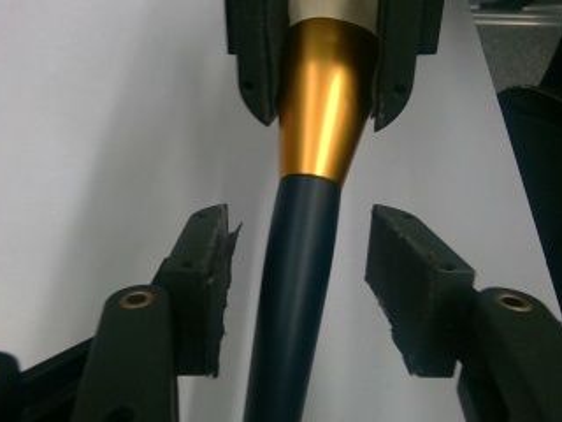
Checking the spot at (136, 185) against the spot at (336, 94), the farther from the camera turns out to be the spot at (136, 185).
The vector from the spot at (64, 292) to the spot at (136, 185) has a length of 6 cm.
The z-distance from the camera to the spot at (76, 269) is 17 cm.
